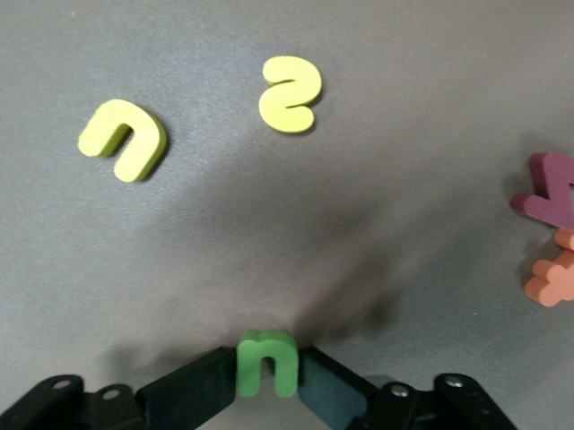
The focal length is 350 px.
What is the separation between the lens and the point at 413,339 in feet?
0.459

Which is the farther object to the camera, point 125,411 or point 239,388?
point 239,388

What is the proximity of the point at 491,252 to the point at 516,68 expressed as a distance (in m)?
0.069

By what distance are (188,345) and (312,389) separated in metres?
0.053

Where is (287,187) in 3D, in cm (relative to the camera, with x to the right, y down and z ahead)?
(-0.1, -1.2, 12.9)

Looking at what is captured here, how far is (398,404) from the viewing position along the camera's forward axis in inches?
3.97

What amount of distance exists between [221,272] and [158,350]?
0.041 metres

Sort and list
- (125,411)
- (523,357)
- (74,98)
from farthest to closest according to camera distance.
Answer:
(523,357) → (74,98) → (125,411)

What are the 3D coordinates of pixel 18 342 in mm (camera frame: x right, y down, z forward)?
(-105, 48, 133)

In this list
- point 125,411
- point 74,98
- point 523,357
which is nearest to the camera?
point 125,411

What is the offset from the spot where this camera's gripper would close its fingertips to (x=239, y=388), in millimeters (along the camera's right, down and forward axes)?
(-9, 2, -33)

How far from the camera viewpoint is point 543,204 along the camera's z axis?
5.01 inches

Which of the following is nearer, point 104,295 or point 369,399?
point 369,399

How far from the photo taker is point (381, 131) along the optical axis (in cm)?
12.7

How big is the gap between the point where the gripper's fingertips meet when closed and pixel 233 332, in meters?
0.035

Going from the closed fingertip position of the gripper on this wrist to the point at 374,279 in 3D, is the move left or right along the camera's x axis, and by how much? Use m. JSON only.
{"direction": "right", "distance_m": 0.043}

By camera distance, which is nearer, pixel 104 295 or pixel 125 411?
pixel 125 411

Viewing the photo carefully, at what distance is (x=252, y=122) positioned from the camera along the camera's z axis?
0.125 m

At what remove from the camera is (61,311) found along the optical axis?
13.2 cm

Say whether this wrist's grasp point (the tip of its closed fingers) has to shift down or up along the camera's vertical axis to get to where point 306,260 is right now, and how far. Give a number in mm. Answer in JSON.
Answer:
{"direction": "up", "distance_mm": 46}

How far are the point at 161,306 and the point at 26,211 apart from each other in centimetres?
6.0

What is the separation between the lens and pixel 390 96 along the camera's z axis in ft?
0.412

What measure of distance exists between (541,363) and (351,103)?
133 millimetres

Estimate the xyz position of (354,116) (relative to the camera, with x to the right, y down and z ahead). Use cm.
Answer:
(2.4, -3.7, 12.6)

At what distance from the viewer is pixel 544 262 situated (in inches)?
5.29

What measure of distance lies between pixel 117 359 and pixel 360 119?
13.2 cm

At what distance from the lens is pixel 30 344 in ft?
0.438
